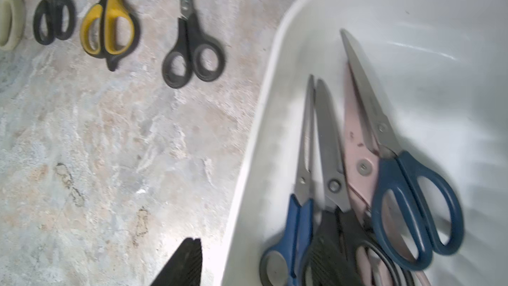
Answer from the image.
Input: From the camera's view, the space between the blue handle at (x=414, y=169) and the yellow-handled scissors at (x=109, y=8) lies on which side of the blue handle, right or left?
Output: left
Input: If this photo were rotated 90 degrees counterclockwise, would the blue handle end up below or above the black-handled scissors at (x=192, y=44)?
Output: above
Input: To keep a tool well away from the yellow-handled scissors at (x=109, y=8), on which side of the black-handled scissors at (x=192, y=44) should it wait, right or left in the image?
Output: right
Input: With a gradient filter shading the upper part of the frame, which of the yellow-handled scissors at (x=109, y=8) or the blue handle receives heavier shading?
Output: the yellow-handled scissors
